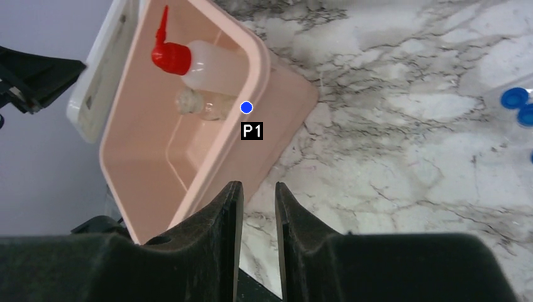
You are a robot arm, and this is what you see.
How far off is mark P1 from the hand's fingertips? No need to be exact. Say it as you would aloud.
eighty-nine millimetres
